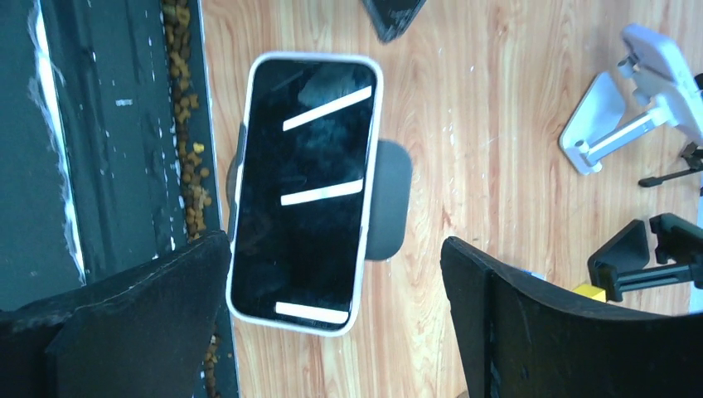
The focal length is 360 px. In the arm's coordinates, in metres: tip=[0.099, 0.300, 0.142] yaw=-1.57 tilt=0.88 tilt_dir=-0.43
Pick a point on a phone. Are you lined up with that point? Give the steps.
Phone: pixel (306, 155)
Where the gripper would land, going straight down: (298, 222)
Gap right in the image ≈ 0.006 m
Gap up in the image ≈ 0.036 m
Image right, in the arm's axes = (cos(yaw), sin(yaw)) = (cos(-1.57), sin(-1.57)) = (0.001, -1.000)
Image up, in the arm's axes = (-sin(yaw), cos(yaw)) = (1.000, 0.001)
Move = gap right × image right + gap up × image up = 0.006 × (0.001, -1.000) + 0.036 × (1.000, 0.001) = (0.036, -0.006) m
Target = tip + move = (0.099, 0.300) + (0.036, -0.006) = (0.135, 0.294) m
Distance to move = √(0.036² + (-0.006)²) = 0.036 m
Lined up (within 0.02 m)? 0.036 ≥ 0.02, so no
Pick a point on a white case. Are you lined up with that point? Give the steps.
White case: pixel (321, 57)
Where the gripper would land, going straight down: (298, 222)
Gap right in the image ≈ 0.015 m
Gap up in the image ≈ 0.089 m
Image right, in the arm's axes = (cos(yaw), sin(yaw)) = (cos(-1.57), sin(-1.57)) = (0.001, -1.000)
Image up, in the arm's axes = (-sin(yaw), cos(yaw)) = (1.000, 0.001)
Move = gap right × image right + gap up × image up = 0.015 × (0.001, -1.000) + 0.089 × (1.000, 0.001) = (0.089, -0.015) m
Target = tip + move = (0.099, 0.300) + (0.089, -0.015) = (0.188, 0.285) m
Distance to move = √(0.089² + (-0.015)²) = 0.090 m
Lined up (within 0.02 m)? 0.090 ≥ 0.02, so no
